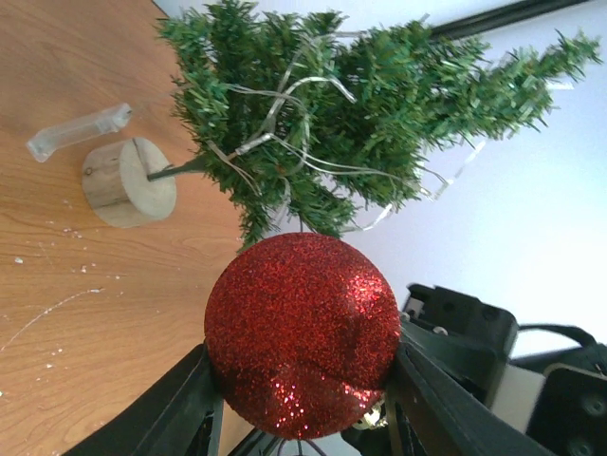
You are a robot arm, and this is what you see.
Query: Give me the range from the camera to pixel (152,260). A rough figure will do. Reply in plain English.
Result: Maybe 47 centimeters.
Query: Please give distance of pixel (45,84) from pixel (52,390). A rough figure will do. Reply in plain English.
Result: It's about 29 centimeters.
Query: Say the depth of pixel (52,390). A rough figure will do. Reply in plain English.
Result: It's roughly 31 centimeters from the lens.
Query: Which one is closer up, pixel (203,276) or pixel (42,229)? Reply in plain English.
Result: Pixel (42,229) sits closer.
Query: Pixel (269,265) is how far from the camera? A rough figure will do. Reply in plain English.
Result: That's 9 centimeters.
